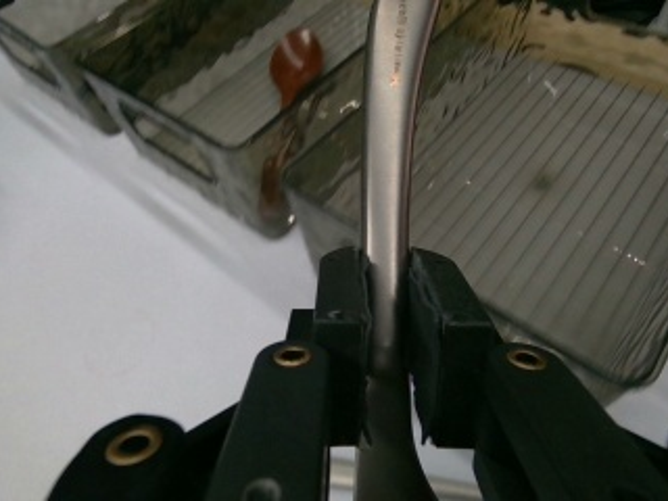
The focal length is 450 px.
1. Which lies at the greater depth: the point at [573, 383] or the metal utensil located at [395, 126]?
I'd go with the metal utensil located at [395, 126].
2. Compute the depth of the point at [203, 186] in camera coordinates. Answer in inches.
11.2 inches or so.
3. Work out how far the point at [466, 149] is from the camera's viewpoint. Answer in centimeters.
Roughly 29.3 centimeters from the viewpoint.
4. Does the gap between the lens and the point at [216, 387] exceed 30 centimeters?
Nope.
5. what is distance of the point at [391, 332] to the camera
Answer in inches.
Looks like 3.7 inches.
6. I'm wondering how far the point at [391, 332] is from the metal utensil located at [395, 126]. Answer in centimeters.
Roughly 4.2 centimeters.
